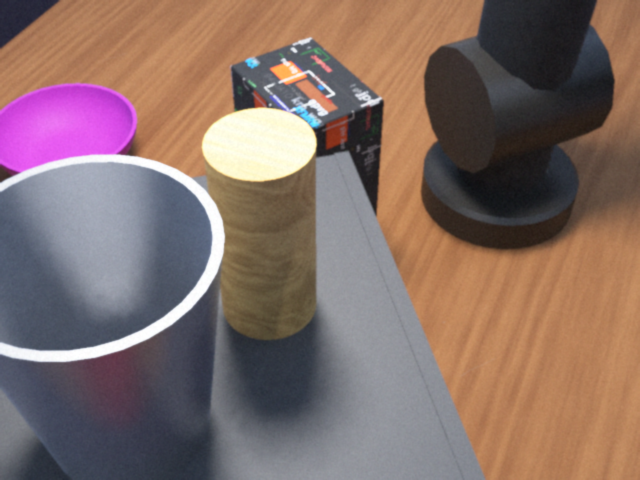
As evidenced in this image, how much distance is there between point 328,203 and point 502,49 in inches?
10.26

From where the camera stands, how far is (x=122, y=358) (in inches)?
9.16

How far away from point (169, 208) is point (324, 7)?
28.45 inches

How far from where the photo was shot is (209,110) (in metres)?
0.83

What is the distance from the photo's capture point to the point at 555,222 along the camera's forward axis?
69.4 cm

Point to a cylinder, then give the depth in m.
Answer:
[265, 219], 0.301 m

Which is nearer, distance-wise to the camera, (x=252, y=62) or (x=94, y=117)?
(x=252, y=62)

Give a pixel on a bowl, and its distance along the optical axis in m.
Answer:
[64,126], 0.804 m

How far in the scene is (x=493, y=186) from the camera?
0.69 metres

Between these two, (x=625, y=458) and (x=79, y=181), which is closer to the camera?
(x=79, y=181)

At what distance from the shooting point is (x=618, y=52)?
2.957ft

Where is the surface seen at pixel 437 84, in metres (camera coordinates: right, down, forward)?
(0.090, -0.119, 0.665)

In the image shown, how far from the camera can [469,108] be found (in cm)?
63.4

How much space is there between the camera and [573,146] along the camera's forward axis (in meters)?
0.80

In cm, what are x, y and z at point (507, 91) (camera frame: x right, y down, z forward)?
(13.1, -10.4, 60.9)

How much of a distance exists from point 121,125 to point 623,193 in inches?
17.63

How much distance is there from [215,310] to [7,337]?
0.07 metres

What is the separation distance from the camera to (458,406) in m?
0.60

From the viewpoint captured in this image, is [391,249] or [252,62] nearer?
[252,62]
